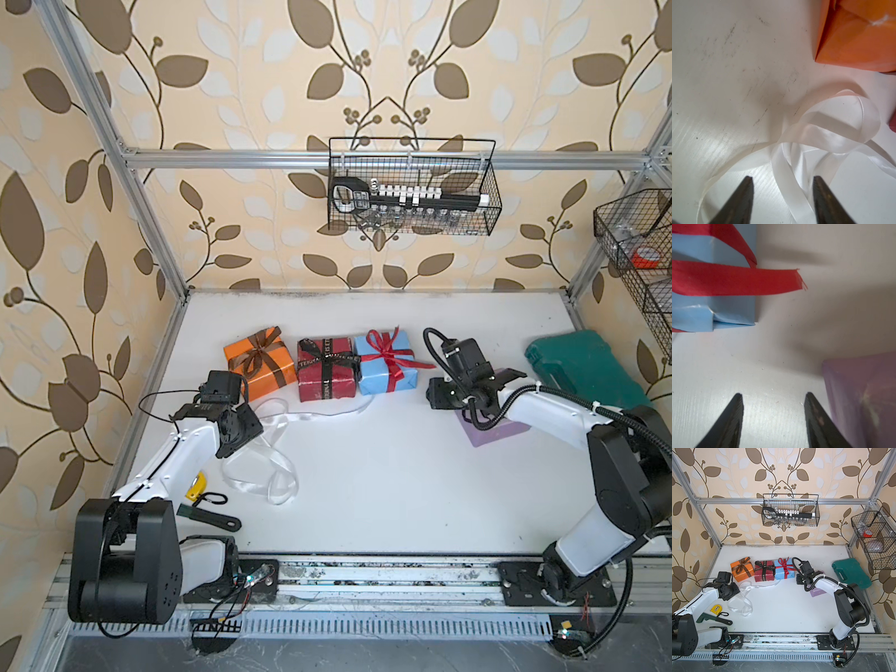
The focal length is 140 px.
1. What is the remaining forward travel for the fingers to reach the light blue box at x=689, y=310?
0.7 inches.
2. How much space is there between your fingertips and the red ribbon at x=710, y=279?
3.4 inches.
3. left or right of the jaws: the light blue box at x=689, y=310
Left.
